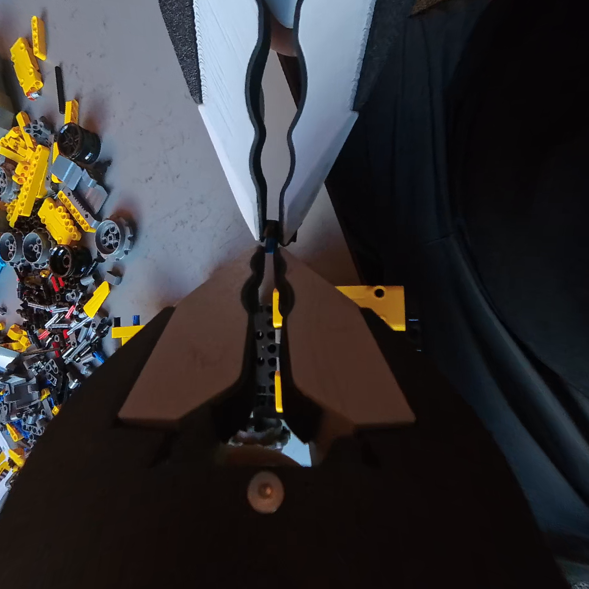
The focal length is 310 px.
The spot at (289, 232) is at a depth of 14.6 centimeters.
The spot at (405, 111) is at a depth of 26.0 centimeters.
The spot at (129, 457) is at a depth of 5.7 centimeters.
The spot at (100, 479) is at a depth of 5.4 centimeters.
